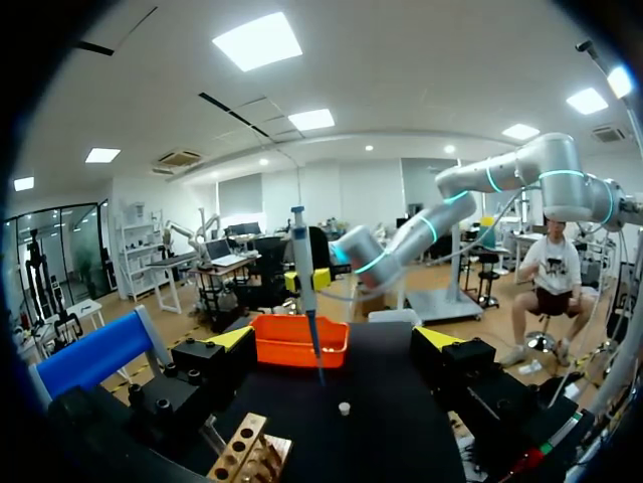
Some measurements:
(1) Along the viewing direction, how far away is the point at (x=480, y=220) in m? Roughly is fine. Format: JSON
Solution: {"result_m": 4.1}
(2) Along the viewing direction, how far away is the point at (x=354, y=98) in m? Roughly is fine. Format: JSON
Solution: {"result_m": 2.2}
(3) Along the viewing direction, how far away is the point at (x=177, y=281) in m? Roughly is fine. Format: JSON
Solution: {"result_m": 4.1}
